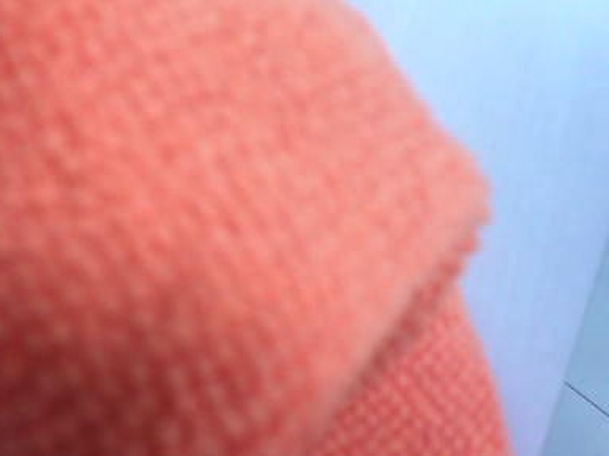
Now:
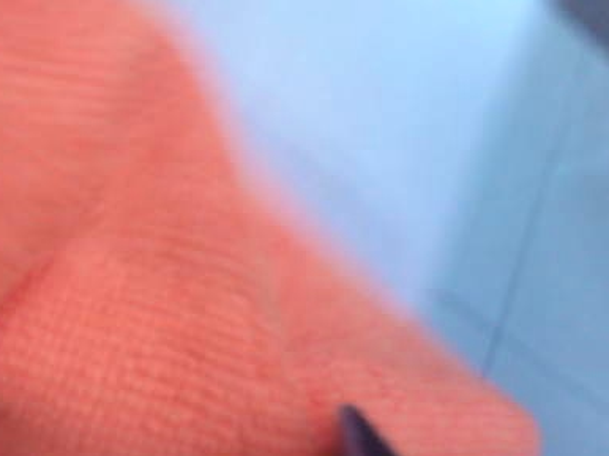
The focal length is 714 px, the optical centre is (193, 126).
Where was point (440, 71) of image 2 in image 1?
[595, 55]
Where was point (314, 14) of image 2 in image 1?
out of view
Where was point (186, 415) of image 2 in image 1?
out of view
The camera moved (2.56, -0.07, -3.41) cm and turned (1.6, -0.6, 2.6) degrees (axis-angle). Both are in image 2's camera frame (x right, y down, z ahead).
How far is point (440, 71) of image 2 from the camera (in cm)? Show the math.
Same point in image 1: (595, 55)
Lens distortion: small
Without the rotation = (595, 55) rotated by (-1.6, 0.6, -2.6) degrees = (601, 56)
Parallax in x = 601 − 440 = 161 px
Pixels from centre = 601 − 193 = 408 px
Depth = (focal length × move right − pixels from centre × move ahead) ÷ parallax = (714 × 2.56 − 408 × (-3.41)) ÷ 161 = (1827.84 − (-1391.28)) ÷ 161 = 3219.12 ÷ 161 = 20.0 cm
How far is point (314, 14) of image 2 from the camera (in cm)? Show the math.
Same point in image 1: out of view, so can't triangulate
Depth ≈ 18.6 cm
